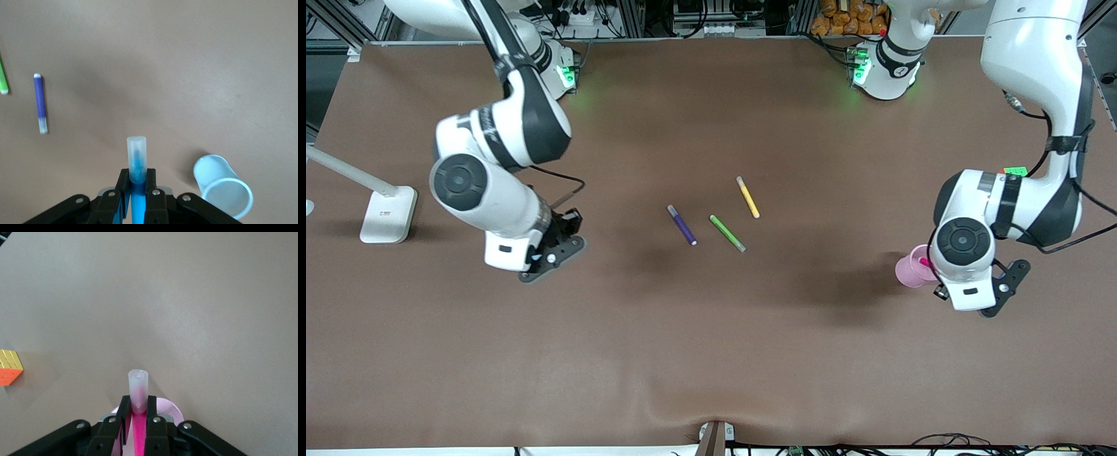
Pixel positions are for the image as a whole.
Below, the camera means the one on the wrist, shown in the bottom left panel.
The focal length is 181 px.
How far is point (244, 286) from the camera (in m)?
0.279
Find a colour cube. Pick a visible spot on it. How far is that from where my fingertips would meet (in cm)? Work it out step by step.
Where the fingertips would meet: at (139, 414), depth: about 16.4 cm
Colour cube: at (10, 367), depth: about 39.3 cm
Ahead = object depth - fingertip depth = 39.3 - 16.4 = 22.9 cm
Right of the fingertips: about -29.7 cm
Down from the fingertips: about -1.5 cm
Total distance = sqrt(ahead^2 + right^2 + down^2) = sqrt(22.9^2 + (-29.7)^2 + (-1.5)^2) = 37.5 cm
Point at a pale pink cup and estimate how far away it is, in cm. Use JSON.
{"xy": [168, 409], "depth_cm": 26.3}
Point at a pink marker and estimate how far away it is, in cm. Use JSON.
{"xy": [138, 388], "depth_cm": 13.9}
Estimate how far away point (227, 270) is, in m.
0.292
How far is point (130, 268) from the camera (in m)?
0.360
